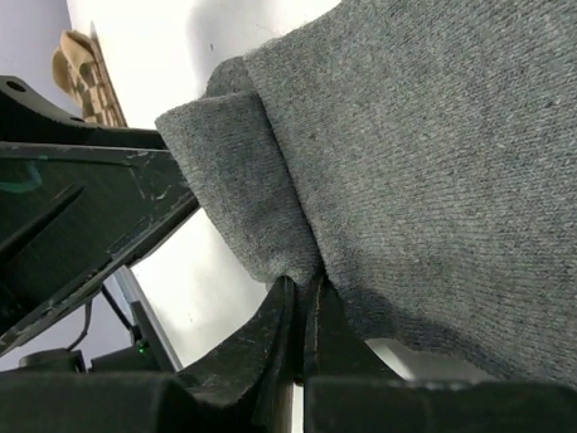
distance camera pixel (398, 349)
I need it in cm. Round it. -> 13 cm
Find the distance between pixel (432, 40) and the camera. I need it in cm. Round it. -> 9 cm
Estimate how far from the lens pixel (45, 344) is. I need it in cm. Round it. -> 54 cm
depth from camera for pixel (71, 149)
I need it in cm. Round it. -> 15 cm
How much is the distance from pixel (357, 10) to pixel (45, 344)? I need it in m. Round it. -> 0.54 m
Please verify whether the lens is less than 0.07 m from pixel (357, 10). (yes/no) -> No
